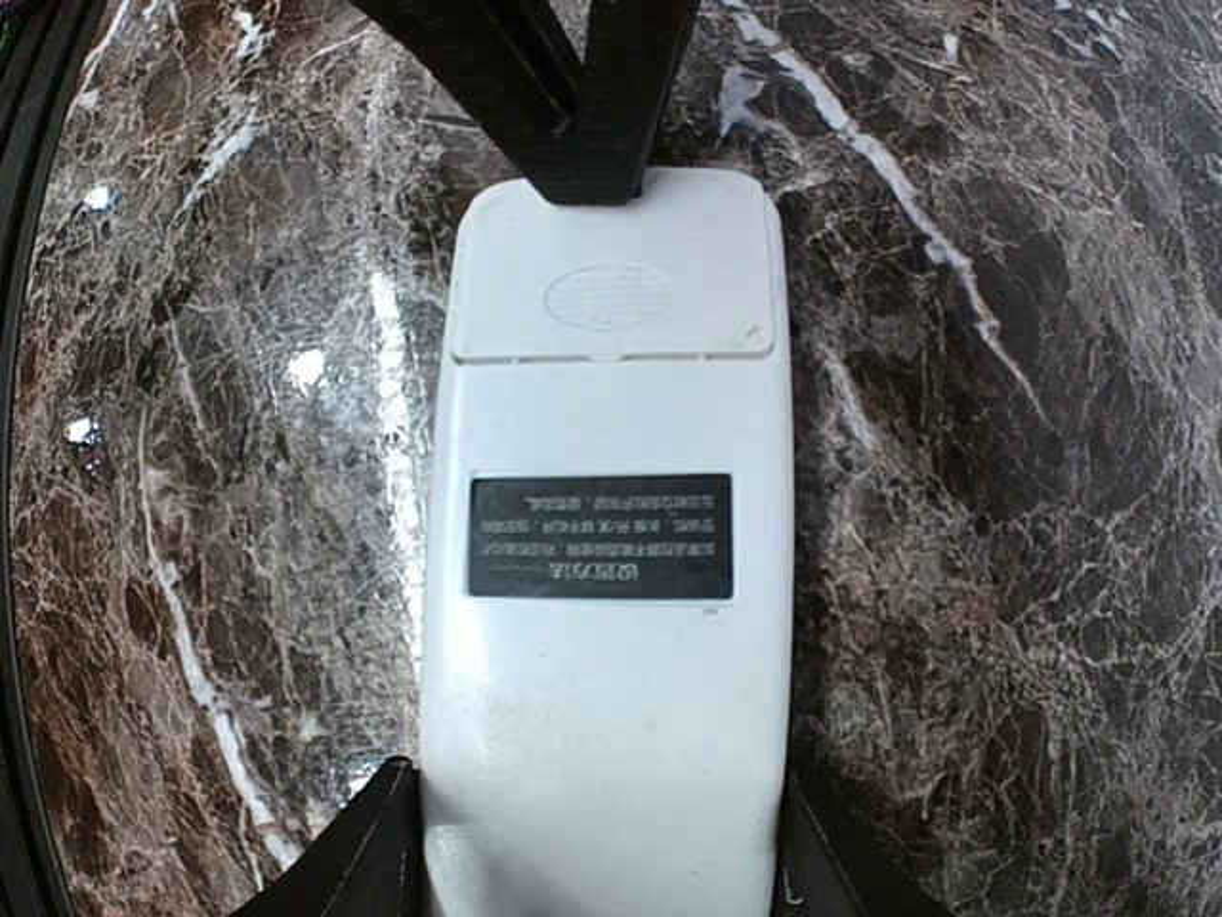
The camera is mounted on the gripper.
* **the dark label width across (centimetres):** 1.6
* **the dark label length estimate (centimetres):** 3.6
